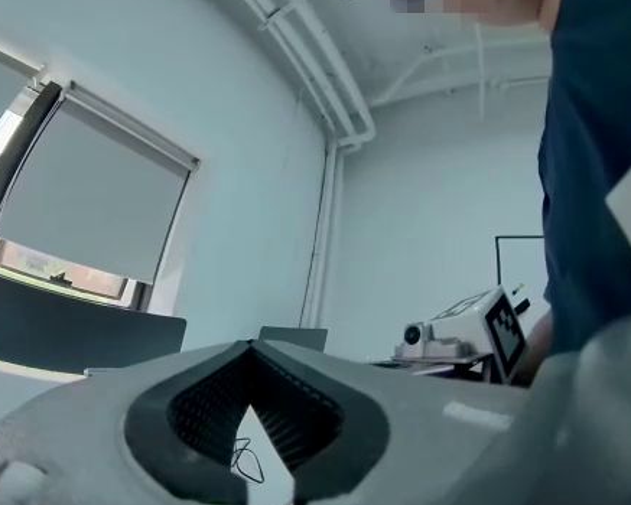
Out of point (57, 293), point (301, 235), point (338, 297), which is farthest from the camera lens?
point (338, 297)

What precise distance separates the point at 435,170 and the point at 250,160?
5.422 ft

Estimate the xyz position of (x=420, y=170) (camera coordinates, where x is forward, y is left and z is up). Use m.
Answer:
(1.948, -1.001, 0.726)

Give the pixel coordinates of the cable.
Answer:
[246,458]

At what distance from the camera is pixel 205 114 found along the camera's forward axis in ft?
2.88

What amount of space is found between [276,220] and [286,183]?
0.30 meters

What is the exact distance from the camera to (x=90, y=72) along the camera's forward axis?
0.38 metres

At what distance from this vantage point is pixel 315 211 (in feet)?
6.16

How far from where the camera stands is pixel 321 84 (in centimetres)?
154.6

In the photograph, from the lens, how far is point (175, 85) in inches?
27.93

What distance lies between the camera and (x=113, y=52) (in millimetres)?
419

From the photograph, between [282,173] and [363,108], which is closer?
[282,173]

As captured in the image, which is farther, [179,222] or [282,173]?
[282,173]

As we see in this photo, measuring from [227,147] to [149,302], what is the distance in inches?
35.28

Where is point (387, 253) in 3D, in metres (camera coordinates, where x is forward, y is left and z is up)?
(1.864, -0.604, -0.010)

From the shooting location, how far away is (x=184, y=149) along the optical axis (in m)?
0.91

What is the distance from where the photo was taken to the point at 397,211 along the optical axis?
6.354ft

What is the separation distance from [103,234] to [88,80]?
677 millimetres
